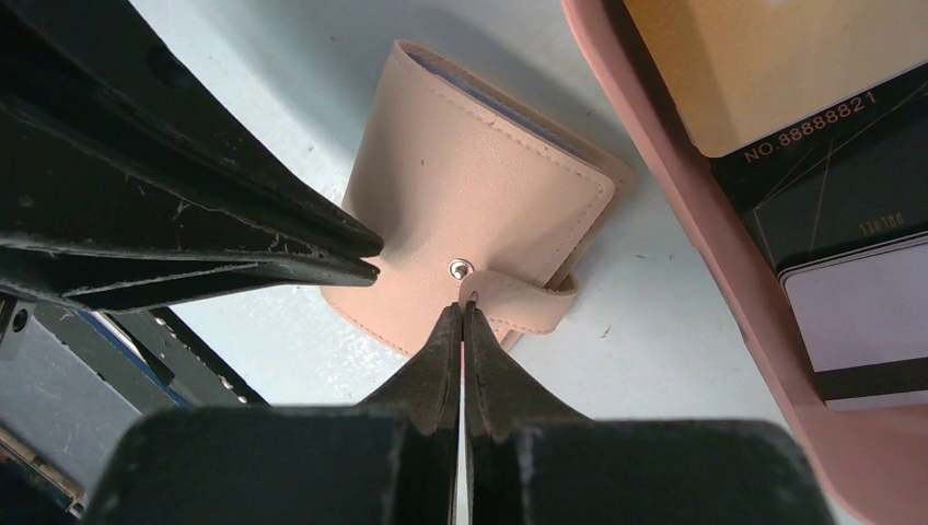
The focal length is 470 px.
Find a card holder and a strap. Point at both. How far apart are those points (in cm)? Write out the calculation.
Card holder: pixel (482, 186), depth ≈ 13.5 cm
Strap: pixel (526, 300), depth ≈ 14.8 cm
Difference in the image plane ≈ 3.6 cm
Depth difference = 14.8 − 13.5 = 1.3 cm
Total distance = √(difference in the image plane² + depth difference²) = √(3.6² + 1.3²) = 3.8 cm
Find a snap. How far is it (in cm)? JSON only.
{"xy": [461, 267], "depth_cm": 15.1}
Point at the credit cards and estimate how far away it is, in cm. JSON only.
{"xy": [765, 66], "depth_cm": 9.1}
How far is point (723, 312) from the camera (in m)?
0.147
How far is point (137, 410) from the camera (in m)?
0.351
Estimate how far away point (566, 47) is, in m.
0.125
